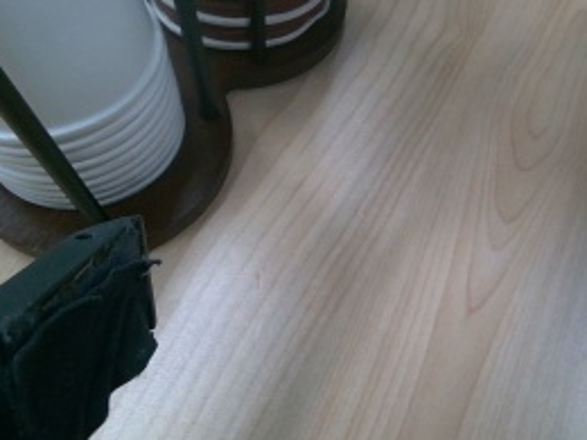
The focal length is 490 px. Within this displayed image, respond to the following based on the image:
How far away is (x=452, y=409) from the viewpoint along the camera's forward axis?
0.170 m

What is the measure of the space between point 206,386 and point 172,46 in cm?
15.0

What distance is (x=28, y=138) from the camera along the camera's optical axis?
129 millimetres

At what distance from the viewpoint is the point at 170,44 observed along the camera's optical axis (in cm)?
23.0

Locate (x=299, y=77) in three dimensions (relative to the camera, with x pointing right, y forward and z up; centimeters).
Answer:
(0.3, 23.8, 6.8)

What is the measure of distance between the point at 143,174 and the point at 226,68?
0.223 feet

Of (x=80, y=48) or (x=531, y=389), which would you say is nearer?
(x=80, y=48)

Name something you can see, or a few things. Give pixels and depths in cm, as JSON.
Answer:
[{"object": "white cups", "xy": [55, 66], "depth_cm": 13.8}]

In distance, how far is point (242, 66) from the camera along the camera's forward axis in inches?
8.89

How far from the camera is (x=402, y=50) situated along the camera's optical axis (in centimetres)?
24.7

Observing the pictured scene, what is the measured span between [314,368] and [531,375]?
82 millimetres

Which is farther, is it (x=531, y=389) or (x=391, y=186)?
(x=391, y=186)

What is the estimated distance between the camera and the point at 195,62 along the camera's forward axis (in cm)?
18.6

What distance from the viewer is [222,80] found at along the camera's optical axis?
22.3cm

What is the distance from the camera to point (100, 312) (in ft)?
0.253

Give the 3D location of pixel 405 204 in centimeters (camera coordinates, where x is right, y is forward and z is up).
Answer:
(4.8, 20.7, 0.7)

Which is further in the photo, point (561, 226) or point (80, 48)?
point (561, 226)

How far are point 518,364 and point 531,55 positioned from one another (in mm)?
164
